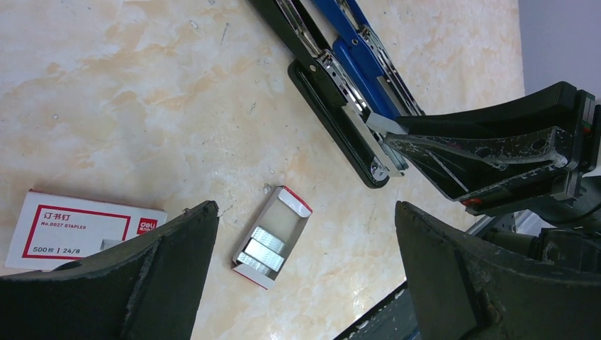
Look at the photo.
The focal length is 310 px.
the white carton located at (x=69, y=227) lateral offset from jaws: 5 in left
